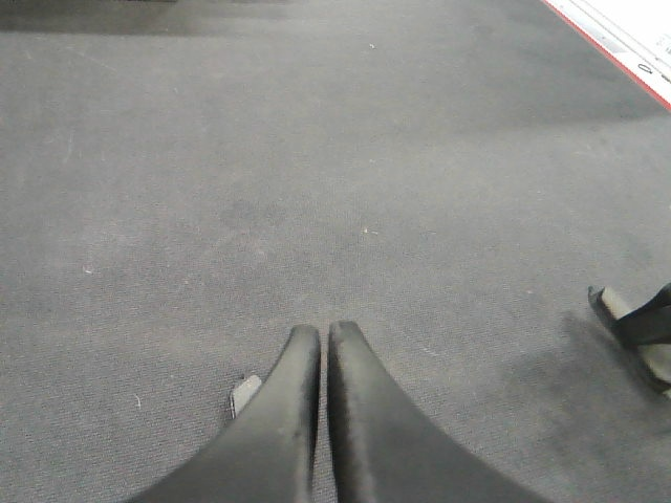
Report the depth value at the surface at column 458, row 23. [cm]
96.0
If I'm looking through this camera, how far away is the surface at column 635, row 34, in cm?
94.6
Depth ordering question: the surface at column 542, row 196 in front of the surface at column 122, row 375 relative to the camera?
no
What's the spatial distance between the surface at column 122, row 375 and the surface at column 350, row 412, in cm?
37.5
Does the surface at column 279, row 100 appear deeper in the image than the surface at column 211, row 379?
yes
Compute the depth of the surface at column 350, row 412 in camera coordinates. [cm]
8.2
Length of the straight line joining the surface at column 635, row 34 and the surface at column 279, row 100, in cm?
69.5
